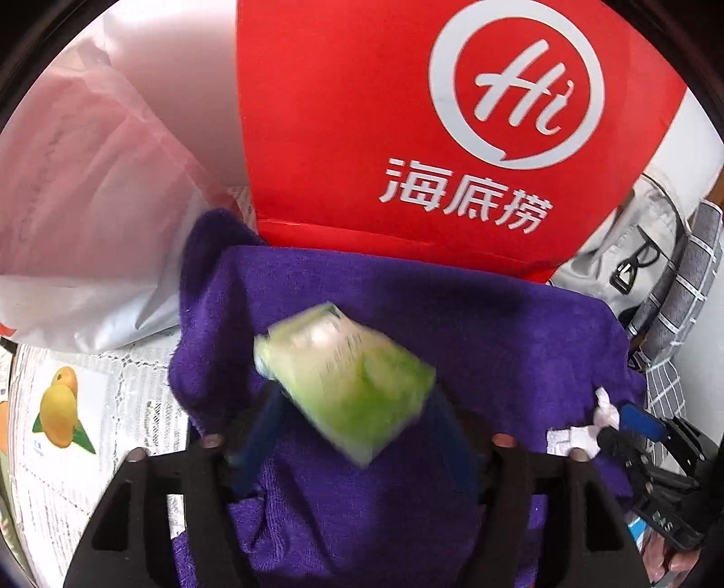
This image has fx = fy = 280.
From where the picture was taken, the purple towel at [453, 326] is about one hundred eighty-one millimetres away.
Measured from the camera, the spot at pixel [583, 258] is one hundred ninety-two millimetres away.
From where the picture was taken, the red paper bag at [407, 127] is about ninety-two millimetres away.
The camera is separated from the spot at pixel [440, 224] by one hundred forty-one millimetres.
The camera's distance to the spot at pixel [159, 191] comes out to one hundred millimetres.
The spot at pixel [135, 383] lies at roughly one hundred thirty-three millimetres from the camera.
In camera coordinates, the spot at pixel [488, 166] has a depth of one hundred four millimetres.
